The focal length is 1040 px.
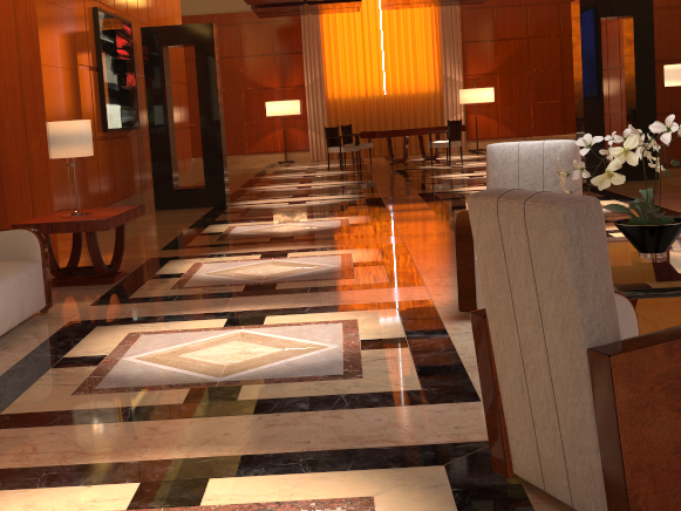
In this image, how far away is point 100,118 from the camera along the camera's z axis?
39.3 feet

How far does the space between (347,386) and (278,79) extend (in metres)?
21.4

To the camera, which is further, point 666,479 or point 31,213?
point 31,213

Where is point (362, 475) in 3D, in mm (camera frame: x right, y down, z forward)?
(74, 737, 3523)

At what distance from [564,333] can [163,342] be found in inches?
133

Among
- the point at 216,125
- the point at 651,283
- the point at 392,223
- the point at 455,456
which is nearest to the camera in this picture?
the point at 455,456

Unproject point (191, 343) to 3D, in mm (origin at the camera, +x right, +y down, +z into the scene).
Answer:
(-816, 484, 5703)

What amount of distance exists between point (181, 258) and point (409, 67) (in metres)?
17.0

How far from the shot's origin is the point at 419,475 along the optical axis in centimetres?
349

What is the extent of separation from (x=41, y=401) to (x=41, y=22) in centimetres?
549

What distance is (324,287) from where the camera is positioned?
285 inches

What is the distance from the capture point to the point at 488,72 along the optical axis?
83.3 feet

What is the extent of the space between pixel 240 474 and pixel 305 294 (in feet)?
11.3

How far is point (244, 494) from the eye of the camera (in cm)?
341

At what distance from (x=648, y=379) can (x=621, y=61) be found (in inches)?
617

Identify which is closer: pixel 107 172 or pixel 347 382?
pixel 347 382

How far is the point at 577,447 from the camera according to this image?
2.89 m

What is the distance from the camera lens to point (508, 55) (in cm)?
2533

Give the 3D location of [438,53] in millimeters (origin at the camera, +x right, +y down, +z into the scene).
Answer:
(2408, -4945, 25267)

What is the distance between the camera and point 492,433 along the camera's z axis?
3.32 metres

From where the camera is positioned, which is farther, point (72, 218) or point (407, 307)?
point (72, 218)

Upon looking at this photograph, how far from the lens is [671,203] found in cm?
1117

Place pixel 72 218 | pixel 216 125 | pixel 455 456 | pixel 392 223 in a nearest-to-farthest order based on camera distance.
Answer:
pixel 455 456
pixel 72 218
pixel 392 223
pixel 216 125
